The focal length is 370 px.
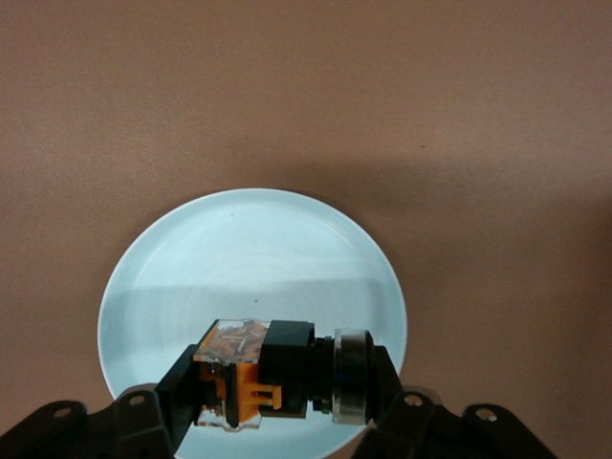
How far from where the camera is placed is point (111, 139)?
214 mm

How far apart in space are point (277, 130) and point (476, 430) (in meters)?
0.181

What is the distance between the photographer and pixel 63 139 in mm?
211

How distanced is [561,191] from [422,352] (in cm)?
14.6

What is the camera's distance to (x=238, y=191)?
20.9 centimetres

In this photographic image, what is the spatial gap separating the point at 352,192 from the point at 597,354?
227mm

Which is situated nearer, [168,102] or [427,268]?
[168,102]

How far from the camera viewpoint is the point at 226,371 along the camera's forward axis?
0.421 ft

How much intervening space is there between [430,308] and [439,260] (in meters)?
0.034

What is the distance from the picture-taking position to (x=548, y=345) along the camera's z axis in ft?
0.891

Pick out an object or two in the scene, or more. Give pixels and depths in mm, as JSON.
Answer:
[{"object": "blue plate", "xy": [253, 259], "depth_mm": 230}, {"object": "orange switch", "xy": [277, 378], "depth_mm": 128}]

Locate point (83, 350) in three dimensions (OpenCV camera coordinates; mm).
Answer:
(-144, 74, 234)

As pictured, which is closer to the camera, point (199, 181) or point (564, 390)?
point (199, 181)

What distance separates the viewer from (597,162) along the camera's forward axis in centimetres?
25.0

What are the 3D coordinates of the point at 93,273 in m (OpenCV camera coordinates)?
(-0.133, 0.025, 0.226)

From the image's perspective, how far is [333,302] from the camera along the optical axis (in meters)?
0.240

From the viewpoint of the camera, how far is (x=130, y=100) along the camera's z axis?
0.694 feet

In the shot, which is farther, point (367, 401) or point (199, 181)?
point (199, 181)
